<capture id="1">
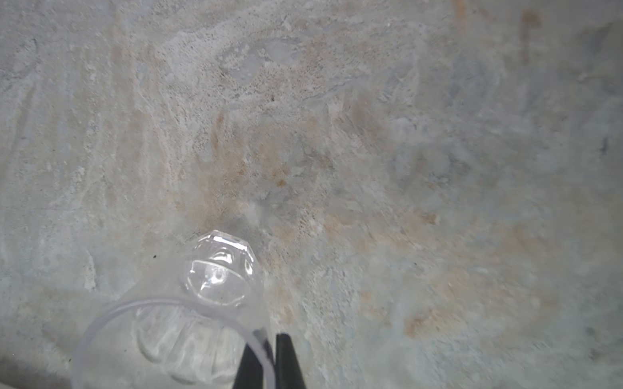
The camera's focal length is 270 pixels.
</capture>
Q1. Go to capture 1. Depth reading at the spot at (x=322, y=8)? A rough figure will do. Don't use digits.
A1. One hundred seventy-four millimetres.

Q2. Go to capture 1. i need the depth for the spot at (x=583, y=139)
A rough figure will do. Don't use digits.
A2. One hundred eighty-eight millimetres.

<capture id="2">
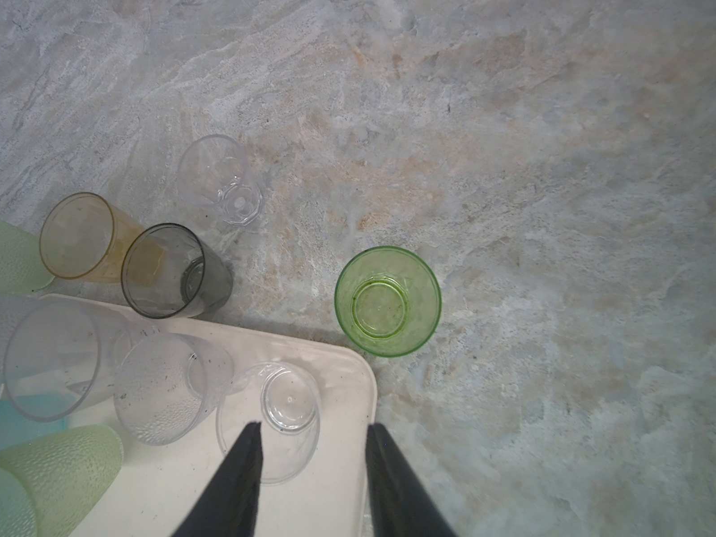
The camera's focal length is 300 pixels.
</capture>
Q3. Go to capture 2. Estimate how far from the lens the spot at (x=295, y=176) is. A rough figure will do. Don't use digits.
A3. Three hundred twenty-two millimetres.

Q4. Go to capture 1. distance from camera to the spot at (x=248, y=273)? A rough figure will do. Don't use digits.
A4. One hundred sixty-eight millimetres.

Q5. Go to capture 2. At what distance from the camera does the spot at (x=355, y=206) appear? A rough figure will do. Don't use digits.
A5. Three hundred sixteen millimetres.

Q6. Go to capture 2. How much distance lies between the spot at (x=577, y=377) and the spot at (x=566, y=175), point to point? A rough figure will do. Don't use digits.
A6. One hundred seventy-three millimetres.

